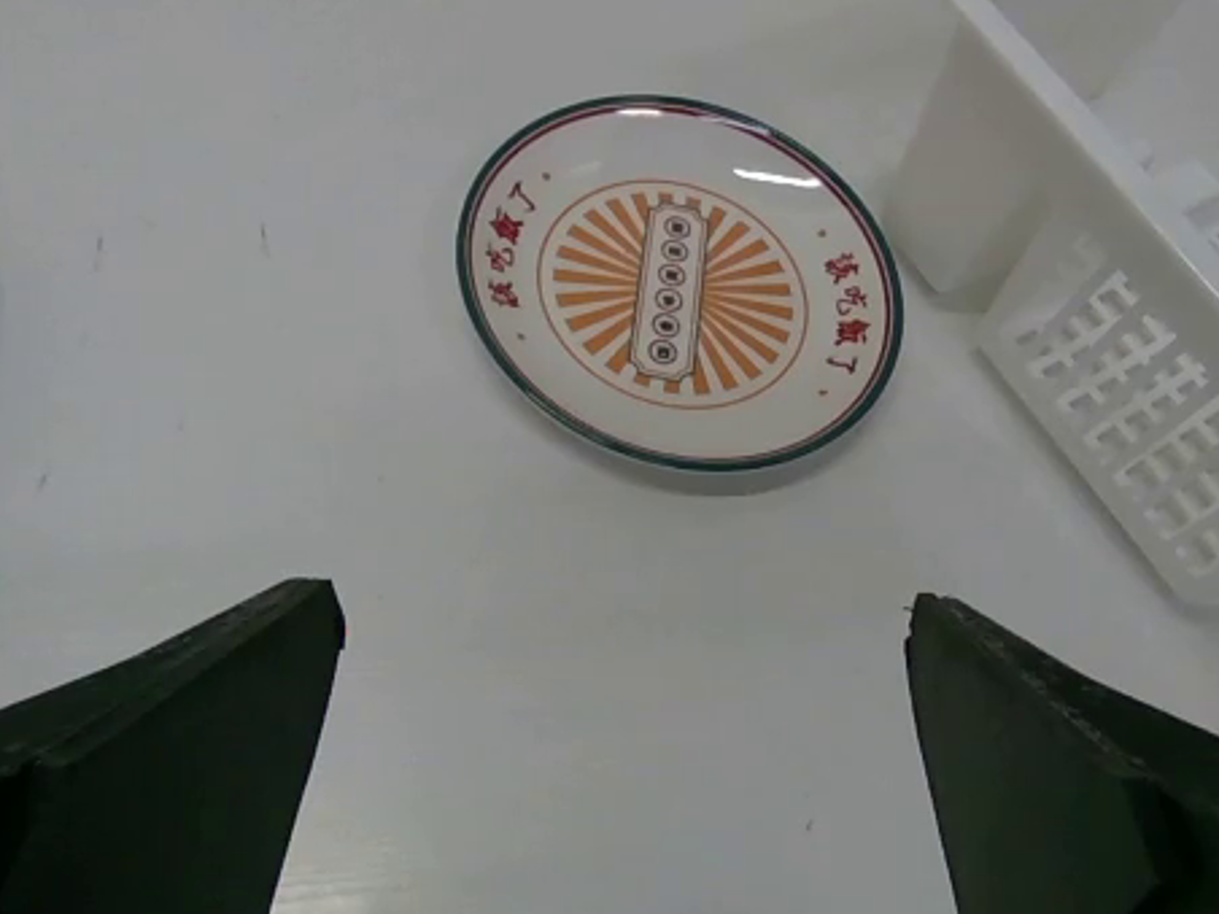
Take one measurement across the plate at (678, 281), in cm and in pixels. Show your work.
Actual size ~ 19.9 cm
Edges: (476, 181), (883, 385)
Apparent size = sqrt((883 - 476)**2 + (385 - 181)**2) = 455 px
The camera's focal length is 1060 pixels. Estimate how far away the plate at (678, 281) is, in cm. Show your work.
Distance = focal length * actual size / apparent size = 1060 * 19.9 / 455 = 46.4 cm
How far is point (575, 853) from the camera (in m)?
0.367
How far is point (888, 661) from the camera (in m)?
0.425
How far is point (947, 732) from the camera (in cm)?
12.8
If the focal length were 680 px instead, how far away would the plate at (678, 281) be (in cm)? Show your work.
Distance = focal length * actual size / apparent size = 680 * 19.9 / 455 = 29.7 cm
